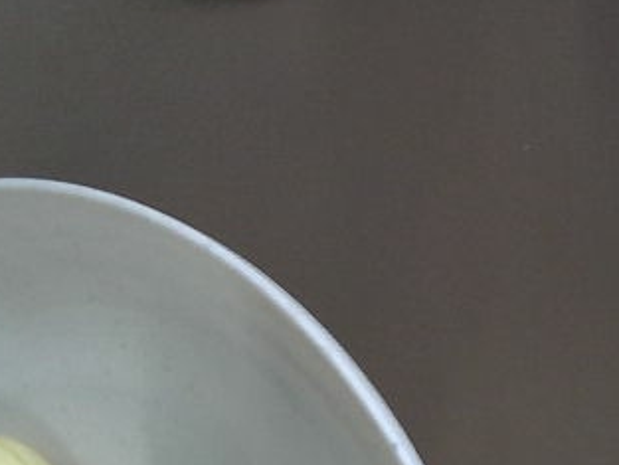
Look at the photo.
Prompt: Could you estimate how far the spot at (525, 388) is from the camera?
Response: 30.7 cm

Prompt: How far back is the spot at (127, 123) relative to the spot at (107, 339), as seen by the camera?
Response: 21.3 cm

Prompt: What's the distance between the spot at (525, 388) and the spot at (509, 264)?
Response: 4.4 cm

Prompt: What's the distance to the spot at (509, 264) from the camera position?
Response: 31.4 cm

Prompt: Along the viewing direction, how far away is the spot at (426, 214)?
Response: 33.2 cm

Prompt: closest to cam between the spot at (271, 111) and the spot at (548, 143)?
Response: The spot at (548, 143)

